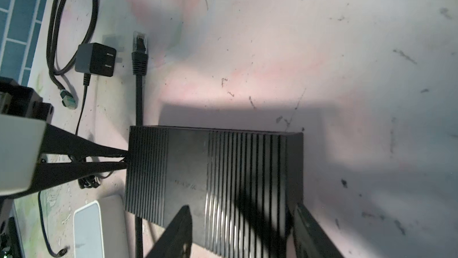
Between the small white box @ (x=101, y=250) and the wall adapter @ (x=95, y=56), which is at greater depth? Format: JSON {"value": "wall adapter"}
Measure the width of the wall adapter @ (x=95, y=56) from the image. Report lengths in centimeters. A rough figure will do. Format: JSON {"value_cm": 4}
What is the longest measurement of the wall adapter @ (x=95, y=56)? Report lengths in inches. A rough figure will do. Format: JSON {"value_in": 2}
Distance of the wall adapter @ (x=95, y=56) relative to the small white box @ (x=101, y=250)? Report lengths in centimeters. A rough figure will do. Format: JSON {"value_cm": 20}
